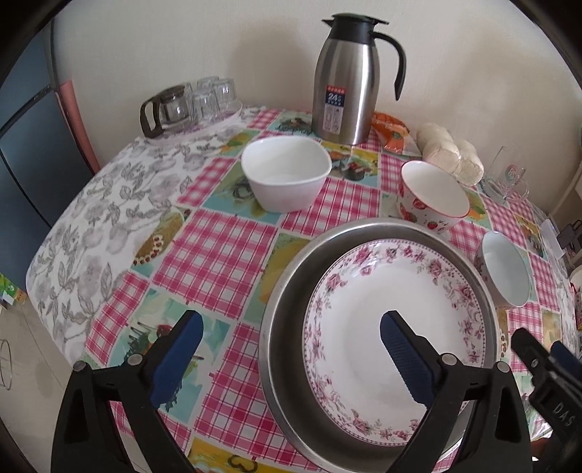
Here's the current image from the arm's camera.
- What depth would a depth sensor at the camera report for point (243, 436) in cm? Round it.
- approximately 14 cm
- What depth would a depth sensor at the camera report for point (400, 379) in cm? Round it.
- approximately 15 cm
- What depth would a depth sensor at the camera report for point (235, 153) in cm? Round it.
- approximately 37 cm
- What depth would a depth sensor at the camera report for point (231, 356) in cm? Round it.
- approximately 19 cm
